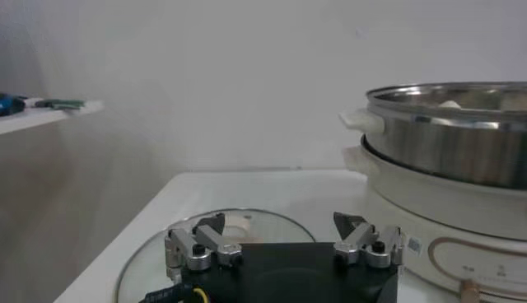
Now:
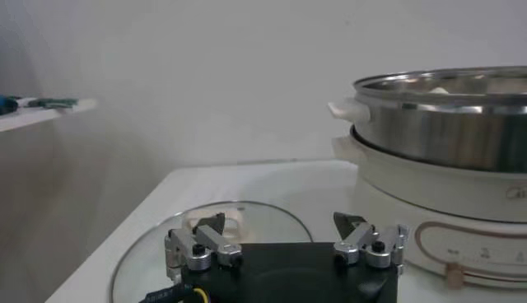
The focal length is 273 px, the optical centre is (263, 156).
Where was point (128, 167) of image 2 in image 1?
[131, 170]
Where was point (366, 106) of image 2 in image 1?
[380, 118]
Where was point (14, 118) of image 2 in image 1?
[22, 119]
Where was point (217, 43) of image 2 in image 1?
[226, 49]
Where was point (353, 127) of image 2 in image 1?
[364, 138]
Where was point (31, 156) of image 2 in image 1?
[34, 156]
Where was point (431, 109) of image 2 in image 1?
[445, 123]
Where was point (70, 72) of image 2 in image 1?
[77, 74]
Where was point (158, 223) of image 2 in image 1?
[164, 228]
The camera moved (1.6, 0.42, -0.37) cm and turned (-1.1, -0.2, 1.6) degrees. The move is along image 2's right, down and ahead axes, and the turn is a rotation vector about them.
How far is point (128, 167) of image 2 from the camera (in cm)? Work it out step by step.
Same point in image 1: (131, 170)
Lens distortion: small
With the camera's turn undone = (131, 170) rotated by (1.1, 0.2, -1.6) degrees = (133, 168)
Shift in x = 133 - 128 = 5 px, too small to triangulate
Estimated depth: about 76.4 cm
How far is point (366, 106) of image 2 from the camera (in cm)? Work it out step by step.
Same point in image 1: (380, 118)
Lens distortion: small
With the camera's turn undone = (380, 118) rotated by (1.1, 0.2, -1.6) degrees = (380, 109)
Shift in x = 380 - 366 = 14 px
Pixels from centre = 380 - 263 = 117 px
Depth = (focal length * move right - pixels from centre * move ahead) / shift = (273 * 1.6 - 117 * (-0.37)) / 14 = (436.8 - (-43.29)) / 14 = 480.09 / 14 = 34.3 cm
